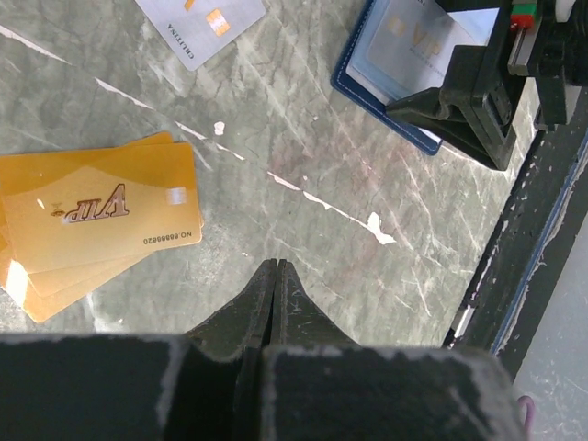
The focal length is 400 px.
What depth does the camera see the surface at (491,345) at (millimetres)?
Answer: About 373 mm.
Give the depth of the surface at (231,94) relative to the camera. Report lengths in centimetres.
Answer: About 21.4 cm.
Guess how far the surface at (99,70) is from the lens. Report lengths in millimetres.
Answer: About 182 mm.
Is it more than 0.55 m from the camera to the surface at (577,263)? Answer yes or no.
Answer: No.
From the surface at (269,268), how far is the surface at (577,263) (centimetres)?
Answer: About 42.6 cm.
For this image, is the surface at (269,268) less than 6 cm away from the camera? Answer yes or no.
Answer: No.
